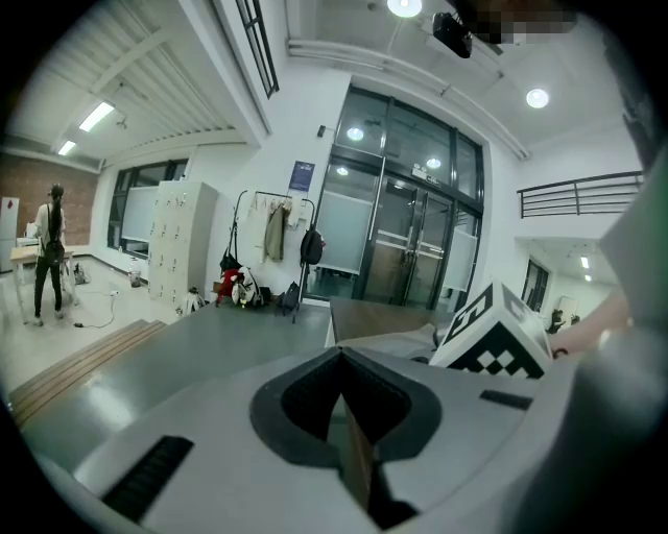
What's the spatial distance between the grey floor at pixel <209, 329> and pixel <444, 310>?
3.99 m
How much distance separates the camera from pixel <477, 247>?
2.76 m
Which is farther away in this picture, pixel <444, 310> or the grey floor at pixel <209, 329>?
pixel <444, 310>
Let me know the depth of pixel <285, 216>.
1.86 m
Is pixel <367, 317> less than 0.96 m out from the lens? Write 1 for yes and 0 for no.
1
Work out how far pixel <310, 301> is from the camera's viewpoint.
2.58 m
